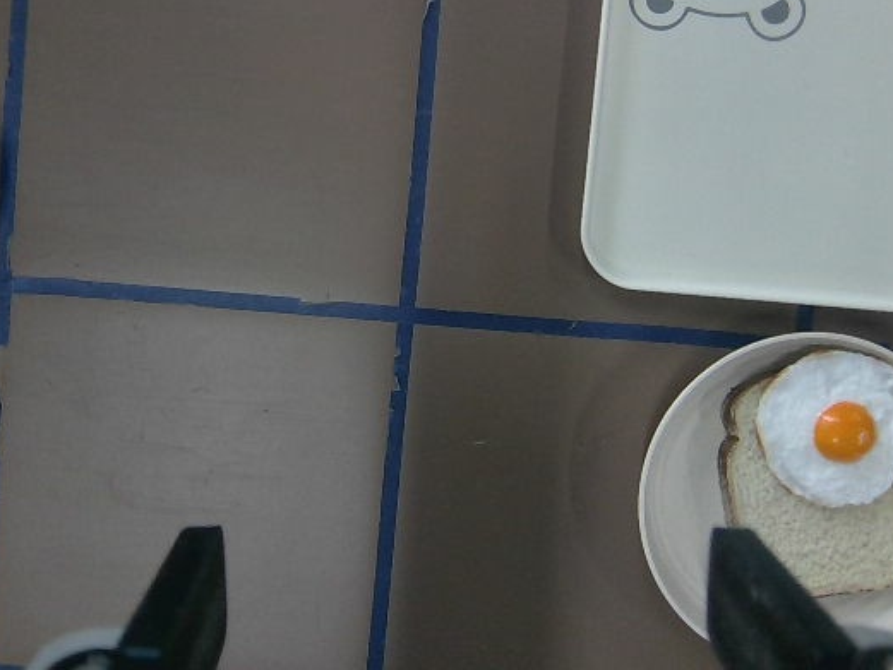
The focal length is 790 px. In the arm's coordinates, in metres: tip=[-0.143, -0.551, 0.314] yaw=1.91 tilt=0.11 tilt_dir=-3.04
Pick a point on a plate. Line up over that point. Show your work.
Plate: at (677, 490)
Where the gripper would land: (410, 356)
Offset right in the image ≈ 0.158 m
Offset up in the image ≈ -0.083 m
Image right, in the arm's axes = (cos(yaw), sin(yaw)) = (cos(1.91), sin(1.91)) = (-0.333, 0.943)
Image up, in the arm's axes = (-sin(yaw), cos(yaw)) = (-0.943, -0.333)
Move = offset right × image right + offset up × image up = 0.158 × (-0.333, 0.943) + (-0.083) × (-0.943, -0.333) = (0.026, 0.177) m
New position = tip + move = (-0.143, -0.551) + (0.026, 0.177) = (-0.117, -0.374) m
Length of the move = √(0.026² + 0.177²) = 0.179 m
Lined up before the move (within 0.02 m)? 0.179 ≥ 0.02, so no
